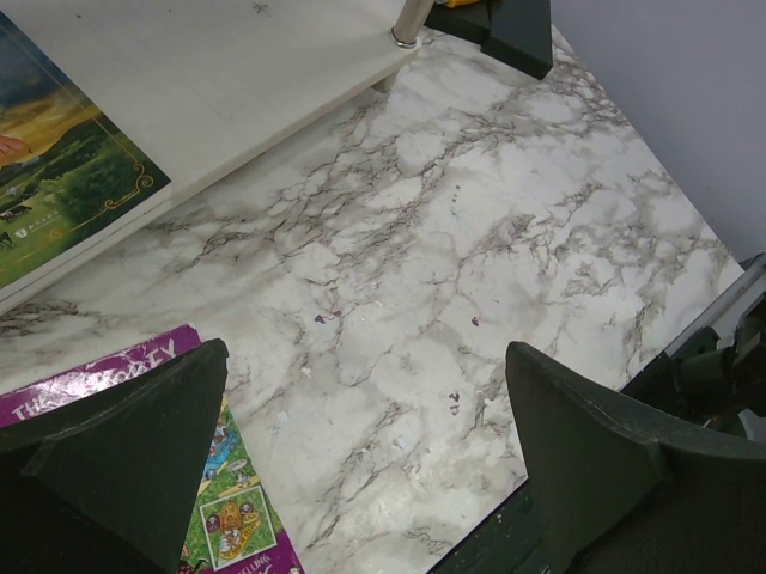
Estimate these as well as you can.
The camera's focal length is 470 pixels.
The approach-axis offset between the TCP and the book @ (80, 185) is 145 millimeters.
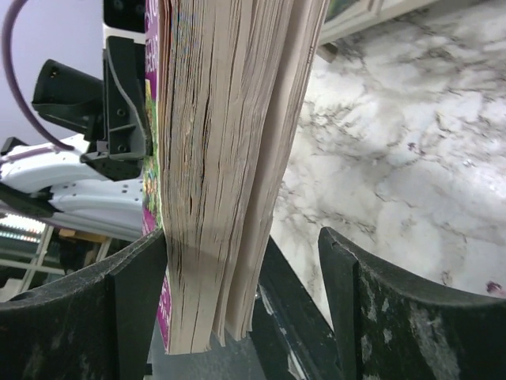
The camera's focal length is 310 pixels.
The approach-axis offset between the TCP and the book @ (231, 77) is 25 millimeters.
